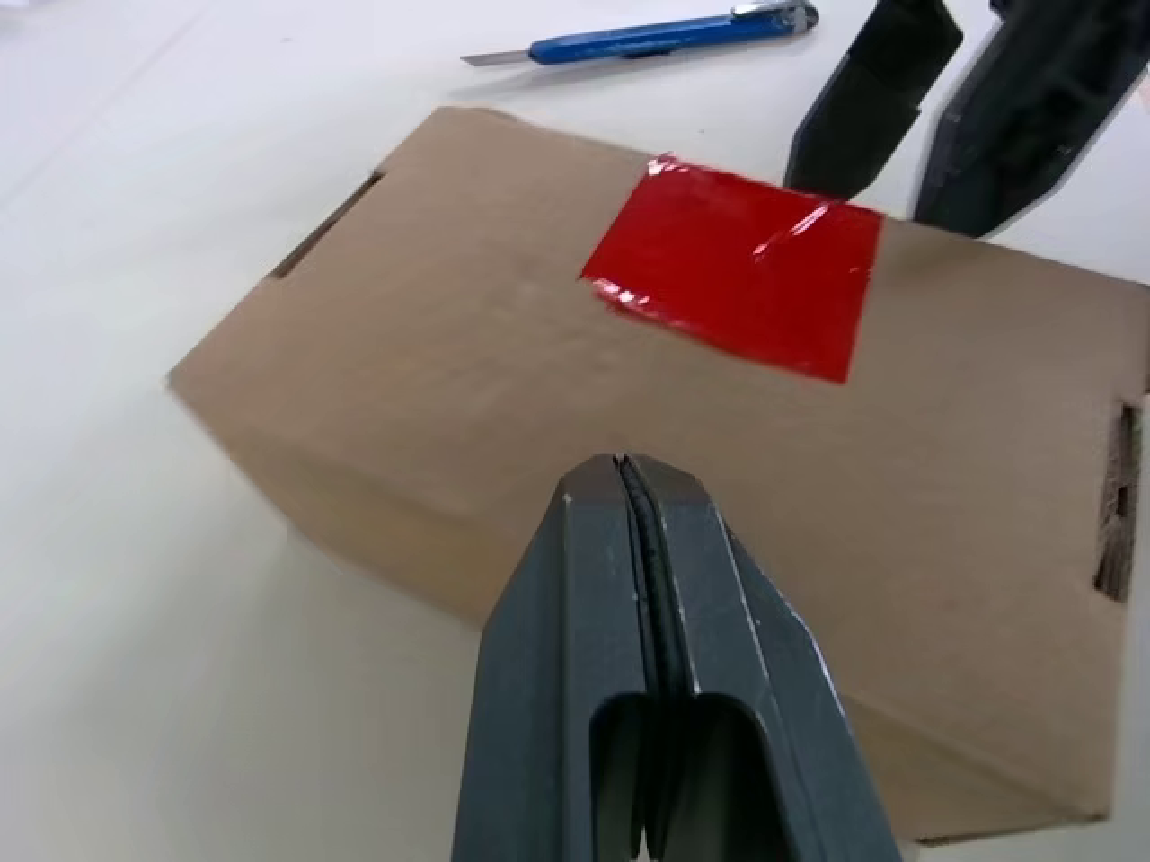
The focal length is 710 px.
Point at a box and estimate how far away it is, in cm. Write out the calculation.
Location: (928, 483)
Endpoints: (204, 339), (1125, 589)
Span in the image = sqrt((1125 - 204)^2 + (589 - 339)^2) = 954 px
Physical span ≈ 13.9 cm
Depth = focal length * physical span / span in the image = 710 * 13.9 / 954 = 10.3 cm
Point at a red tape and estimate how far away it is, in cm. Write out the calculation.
Location: (757, 268)
Endpoints: (610, 231), (864, 299)
Span in the image = sqrt((864 - 610)^2 + (299 - 231)^2) = 263 px
Physical span ≈ 4.5 cm
Depth = focal length * physical span / span in the image = 710 * 4.5 / 263 = 12.1 cm
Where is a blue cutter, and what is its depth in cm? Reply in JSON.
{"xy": [725, 27], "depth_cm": 25.8}
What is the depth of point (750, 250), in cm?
12.2
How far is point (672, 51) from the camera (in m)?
0.26
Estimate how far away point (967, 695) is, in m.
0.08
